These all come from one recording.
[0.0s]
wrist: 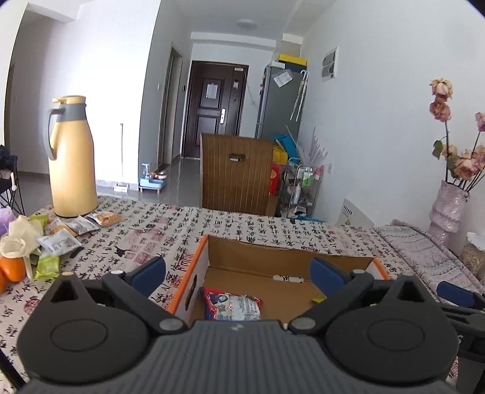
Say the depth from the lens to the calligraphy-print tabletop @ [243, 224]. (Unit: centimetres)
58.9 centimeters

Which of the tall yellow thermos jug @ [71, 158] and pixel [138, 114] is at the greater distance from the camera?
Pixel [138, 114]

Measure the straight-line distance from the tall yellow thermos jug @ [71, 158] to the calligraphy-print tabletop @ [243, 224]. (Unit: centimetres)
47.2 centimeters

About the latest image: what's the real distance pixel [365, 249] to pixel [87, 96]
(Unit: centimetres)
307.8 centimeters

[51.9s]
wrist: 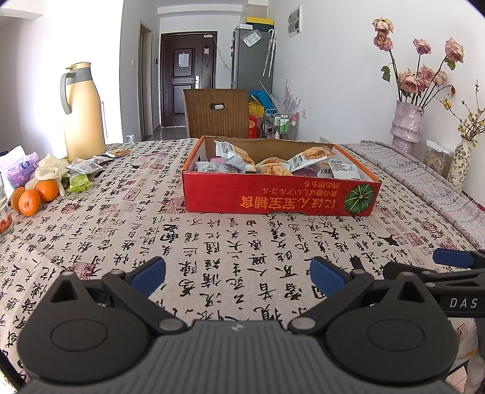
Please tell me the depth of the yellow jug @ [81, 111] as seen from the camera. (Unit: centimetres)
50.5 centimeters

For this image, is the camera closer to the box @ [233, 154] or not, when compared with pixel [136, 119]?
Yes

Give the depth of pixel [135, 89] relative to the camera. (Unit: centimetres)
276.2 centimeters

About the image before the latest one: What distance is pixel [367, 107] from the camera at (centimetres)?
124.7 centimeters

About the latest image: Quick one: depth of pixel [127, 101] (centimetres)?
250.4 centimeters

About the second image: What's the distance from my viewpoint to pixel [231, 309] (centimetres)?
20.2 centimeters

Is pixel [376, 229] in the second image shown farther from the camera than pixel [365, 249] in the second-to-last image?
No

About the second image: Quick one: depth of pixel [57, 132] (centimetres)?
221.7 centimeters

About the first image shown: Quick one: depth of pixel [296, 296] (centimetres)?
35.8 centimeters

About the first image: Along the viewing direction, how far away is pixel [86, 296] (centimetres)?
6.4 centimeters

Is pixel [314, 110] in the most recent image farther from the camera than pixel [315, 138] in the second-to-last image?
No

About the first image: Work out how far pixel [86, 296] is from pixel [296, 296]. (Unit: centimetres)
35.6 centimeters

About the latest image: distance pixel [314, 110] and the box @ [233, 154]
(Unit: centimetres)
164.0 centimeters

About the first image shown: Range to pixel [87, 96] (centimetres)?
212.0 centimeters

